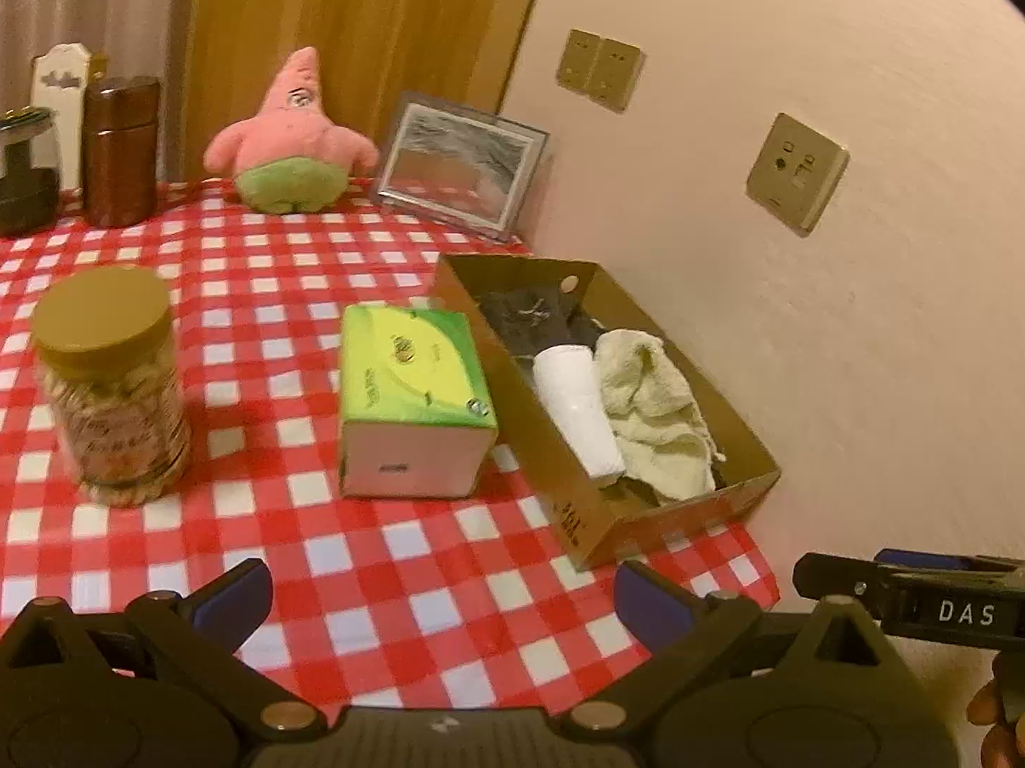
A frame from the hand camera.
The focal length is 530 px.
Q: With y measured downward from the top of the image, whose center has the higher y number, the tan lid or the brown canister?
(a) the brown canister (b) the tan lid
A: (b)
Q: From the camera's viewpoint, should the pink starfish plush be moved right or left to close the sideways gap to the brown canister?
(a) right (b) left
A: (b)
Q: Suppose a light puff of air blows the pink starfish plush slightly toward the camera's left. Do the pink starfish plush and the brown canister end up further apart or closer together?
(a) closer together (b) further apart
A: (a)
